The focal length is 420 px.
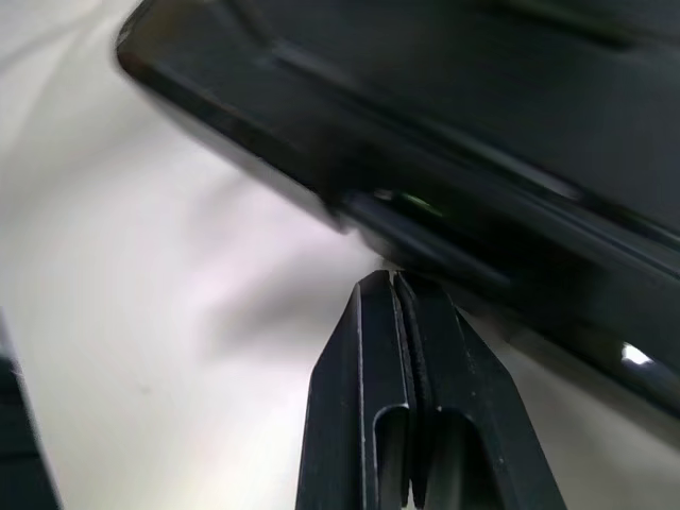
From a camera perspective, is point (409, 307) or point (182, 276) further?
point (182, 276)

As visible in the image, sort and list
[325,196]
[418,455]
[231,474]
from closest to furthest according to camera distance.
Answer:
[418,455], [325,196], [231,474]

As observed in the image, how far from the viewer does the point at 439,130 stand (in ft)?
0.248

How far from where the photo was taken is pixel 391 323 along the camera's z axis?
0.070 m

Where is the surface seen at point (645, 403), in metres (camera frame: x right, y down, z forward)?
(0.049, 0.024, 0.065)

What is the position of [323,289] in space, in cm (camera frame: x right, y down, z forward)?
(-0.3, 0.9, 11.1)

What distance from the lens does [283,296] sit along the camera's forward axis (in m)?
0.114

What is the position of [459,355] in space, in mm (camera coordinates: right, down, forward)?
(19, 16, 64)

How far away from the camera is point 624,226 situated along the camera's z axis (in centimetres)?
6.7

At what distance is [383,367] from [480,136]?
4.4cm

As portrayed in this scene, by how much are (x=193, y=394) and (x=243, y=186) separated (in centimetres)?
6.0

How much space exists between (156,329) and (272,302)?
0.036 m

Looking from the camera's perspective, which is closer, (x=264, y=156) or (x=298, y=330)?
(x=264, y=156)

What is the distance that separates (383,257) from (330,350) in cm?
4.1

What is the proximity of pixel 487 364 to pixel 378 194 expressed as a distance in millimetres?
34

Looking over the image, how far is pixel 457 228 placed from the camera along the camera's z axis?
0.237ft

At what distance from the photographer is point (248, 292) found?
11.7 cm

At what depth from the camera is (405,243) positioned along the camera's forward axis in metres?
0.077

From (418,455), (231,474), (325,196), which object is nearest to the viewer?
(418,455)

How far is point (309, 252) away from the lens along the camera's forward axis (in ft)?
0.374

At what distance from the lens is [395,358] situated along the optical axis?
0.210 feet

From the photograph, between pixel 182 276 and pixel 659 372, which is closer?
pixel 659 372

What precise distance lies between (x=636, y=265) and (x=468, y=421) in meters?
0.037
